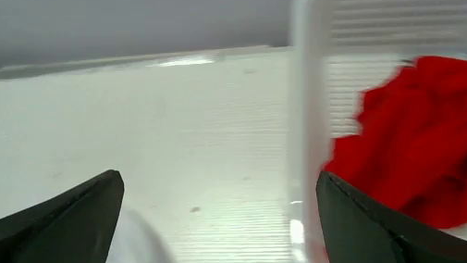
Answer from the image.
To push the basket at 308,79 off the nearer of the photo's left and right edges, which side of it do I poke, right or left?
left
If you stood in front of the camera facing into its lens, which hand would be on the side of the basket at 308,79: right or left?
left
